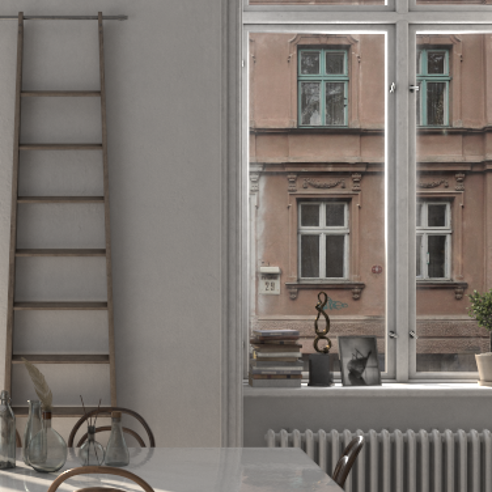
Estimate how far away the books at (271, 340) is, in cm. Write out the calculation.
Endpoints: (250, 339), (298, 340)
True size ~ 25.1 cm
Size in pixels = sqrt((298 - 250)**2 + (340 - 339)**2) = 48 px
Focal length ~ 1160 px
Depth = focal length * true size / size in pixels = 1160 * 25.1 / 48 = 606.6 cm
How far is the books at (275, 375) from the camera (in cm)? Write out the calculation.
Endpoints: (249, 375), (302, 376)
True size ~ 27.3 cm
Size in pixels = sqrt((302 - 249)**2 + (376 - 375)**2) = 53 px
Depth = focal length * true size / size in pixels = 1160 * 27.3 / 53 = 597.5 cm
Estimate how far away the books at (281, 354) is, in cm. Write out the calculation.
Endpoints: (254, 354), (301, 354)
True size ~ 24.1 cm
Size in pixels = 301 - 254 = 47 px
Depth = focal length * true size / size in pixels = 1160 * 24.1 / 47 = 594.8 cm
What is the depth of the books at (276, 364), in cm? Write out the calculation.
Endpoints: (249, 365), (303, 365)
True size ~ 27.8 cm
Size in pixels = 303 - 249 = 54 px
Depth = focal length * true size / size in pixels = 1160 * 27.8 / 54 = 597.2 cm
